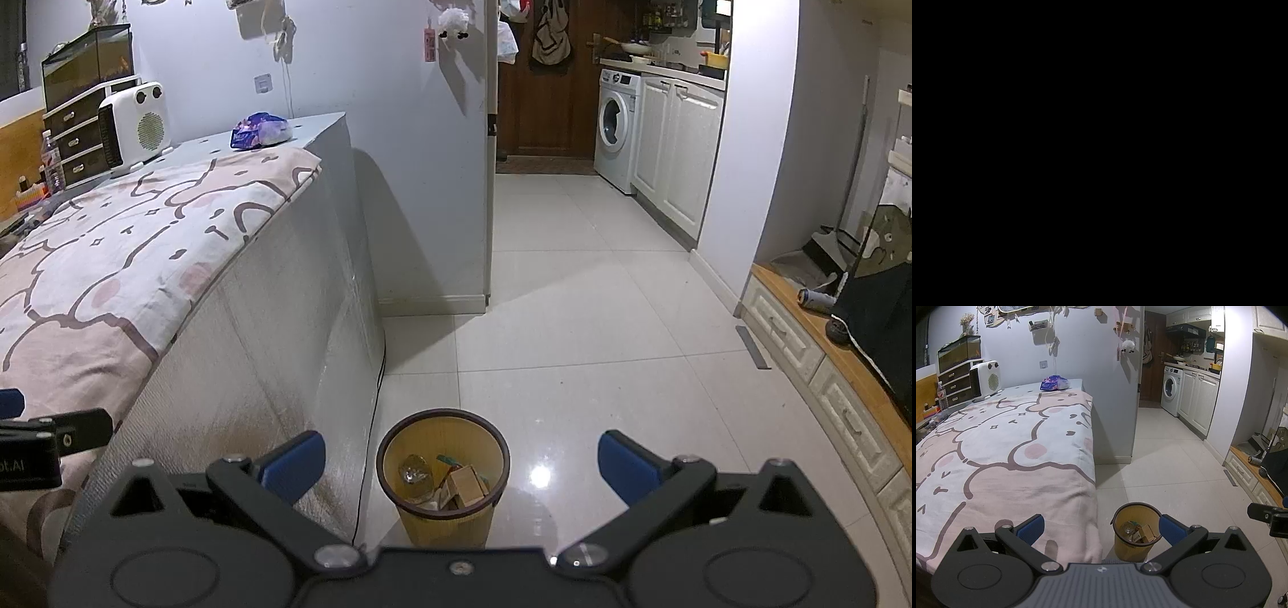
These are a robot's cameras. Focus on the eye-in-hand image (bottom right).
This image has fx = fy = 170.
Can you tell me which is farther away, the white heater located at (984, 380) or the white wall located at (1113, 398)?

The white wall is the more distant one.

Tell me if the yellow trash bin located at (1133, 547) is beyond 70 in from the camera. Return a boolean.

False

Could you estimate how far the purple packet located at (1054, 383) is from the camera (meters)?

Estimated at 0.708 m.

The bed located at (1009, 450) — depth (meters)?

The camera is 0.302 m from the bed located at (1009, 450).

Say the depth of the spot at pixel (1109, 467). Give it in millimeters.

The depth is 1523 mm.

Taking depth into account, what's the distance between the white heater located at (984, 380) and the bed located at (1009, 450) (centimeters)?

It comes to 81.6 cm.

